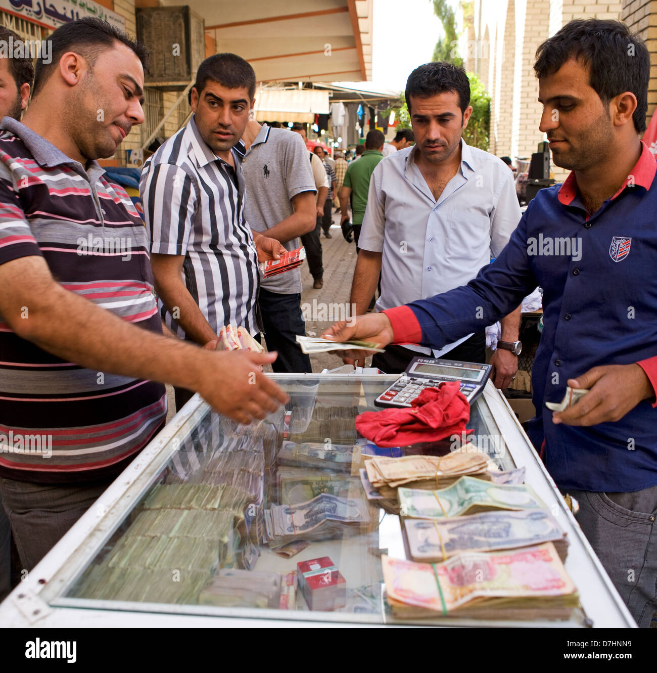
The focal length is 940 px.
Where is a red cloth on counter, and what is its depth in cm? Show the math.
Pixel: (419, 418)
Opposite edges: (361, 433), (469, 405)
Size in pixels = sqrt((469 - 361)**2 + (433 - 405)**2) = 112 px
True size ~ 17.4 cm
Depth = focal length * true size / size in pixels = 940 * 17.4 / 112 = 146.0 cm
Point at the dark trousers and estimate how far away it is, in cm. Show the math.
Pixel: (406, 356)
Opposite edges: (372, 363), (485, 347)
Size in pixels = sqrt((485 - 372)**2 + (363 - 347)**2) = 114 px
True size ~ 25.0 cm
Depth = focal length * true size / size in pixels = 940 * 25.0 / 114 = 206.1 cm
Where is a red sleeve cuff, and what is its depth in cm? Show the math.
Pixel: (404, 325)
Opposite edges: (393, 308), (416, 343)
Size in pixels = sqrt((416 - 393)**2 + (343 - 308)**2) = 42 px
True size ~ 7.3 cm
Depth = focal length * true size / size in pixels = 940 * 7.3 / 42 = 163.4 cm
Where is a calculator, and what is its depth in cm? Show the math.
Pixel: (433, 379)
Opposite edges: (374, 400), (491, 369)
Size in pixels = sqrt((491 - 374)**2 + (400 - 369)**2) = 121 px
True size ~ 20.9 cm
Depth = focal length * true size / size in pixels = 940 * 20.9 / 121 = 162.4 cm
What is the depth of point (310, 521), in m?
1.32
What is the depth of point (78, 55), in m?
1.44
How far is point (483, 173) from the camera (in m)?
2.02
